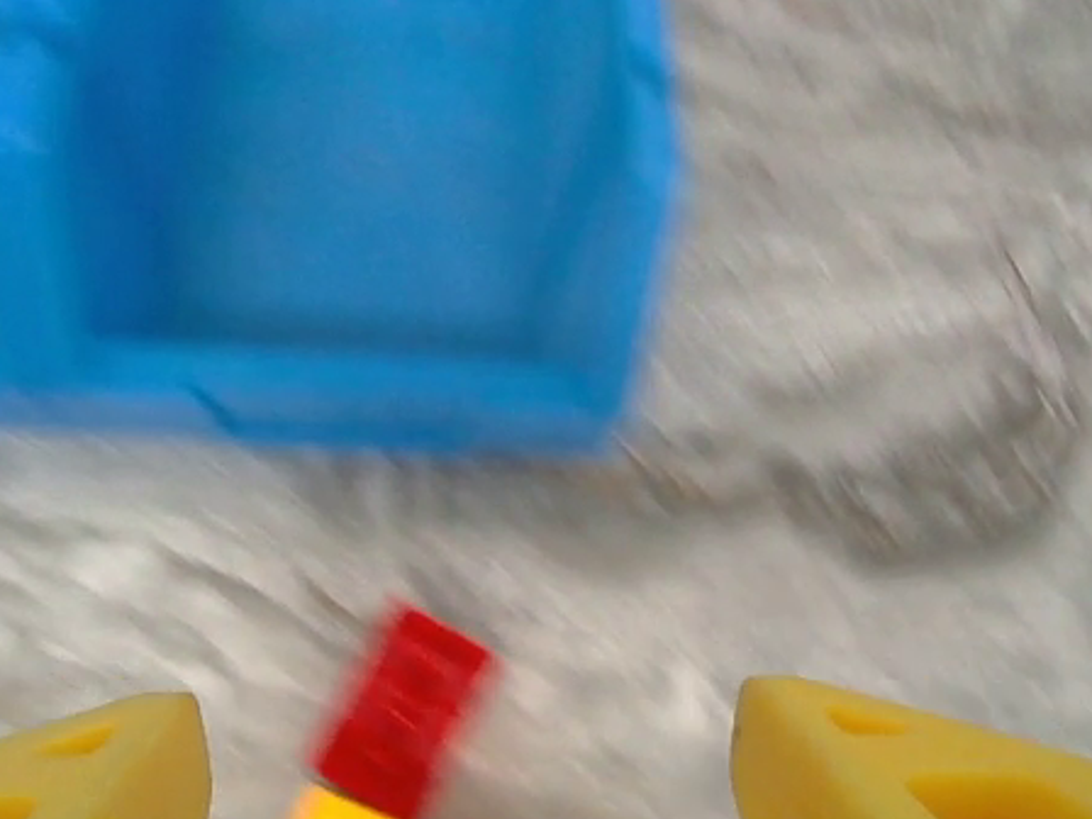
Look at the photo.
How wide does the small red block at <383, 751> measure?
2.8 cm wide.
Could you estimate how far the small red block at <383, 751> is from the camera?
It's roughly 24.0 cm from the lens.
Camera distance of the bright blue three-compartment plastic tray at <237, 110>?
Close to 34.3 cm.
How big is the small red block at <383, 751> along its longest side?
Roughly 4.7 cm.
